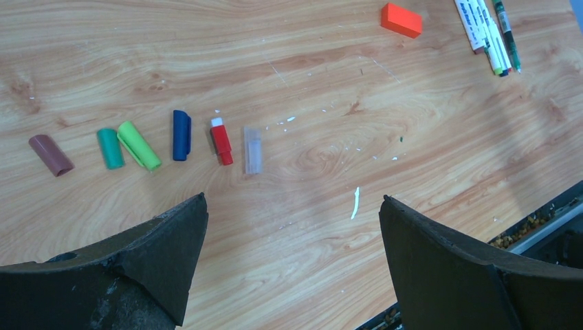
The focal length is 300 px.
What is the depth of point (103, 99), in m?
0.236
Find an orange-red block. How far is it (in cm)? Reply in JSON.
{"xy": [401, 20], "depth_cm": 34.7}
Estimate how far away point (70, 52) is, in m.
0.233
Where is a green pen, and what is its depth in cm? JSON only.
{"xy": [504, 20], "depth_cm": 42.6}
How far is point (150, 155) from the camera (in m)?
0.234
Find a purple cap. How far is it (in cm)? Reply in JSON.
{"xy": [41, 142], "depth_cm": 21.1}
